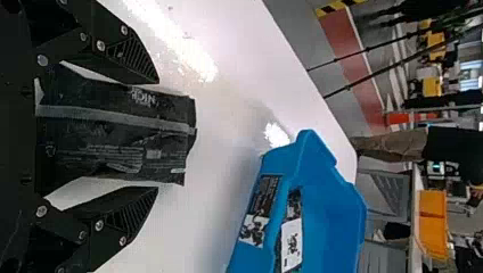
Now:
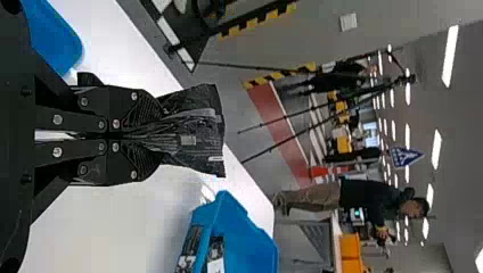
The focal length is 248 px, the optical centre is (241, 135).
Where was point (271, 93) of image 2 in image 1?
[347, 23]
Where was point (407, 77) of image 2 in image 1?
out of view
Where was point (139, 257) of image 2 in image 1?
[192, 214]
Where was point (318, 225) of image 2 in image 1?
[395, 177]
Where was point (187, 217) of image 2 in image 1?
[255, 163]
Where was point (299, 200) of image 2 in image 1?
[372, 148]
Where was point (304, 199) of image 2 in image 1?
[379, 147]
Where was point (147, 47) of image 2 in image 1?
out of view
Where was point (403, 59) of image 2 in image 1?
out of view
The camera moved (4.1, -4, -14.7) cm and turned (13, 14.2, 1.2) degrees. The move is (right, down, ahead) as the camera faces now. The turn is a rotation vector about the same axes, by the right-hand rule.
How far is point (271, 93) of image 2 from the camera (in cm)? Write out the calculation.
In image 1: (347, 23)
Lens distortion: small
Without the rotation = (347, 23) rotated by (-13, -14.2, -1.2) degrees = (274, 89)
Disparity in y = 89 − 93 = -4 px, too small to triangulate
Depth ≈ 368.2 cm
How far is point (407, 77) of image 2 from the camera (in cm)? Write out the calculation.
In image 1: out of view, so can't triangulate
Depth ≈ 138.0 cm
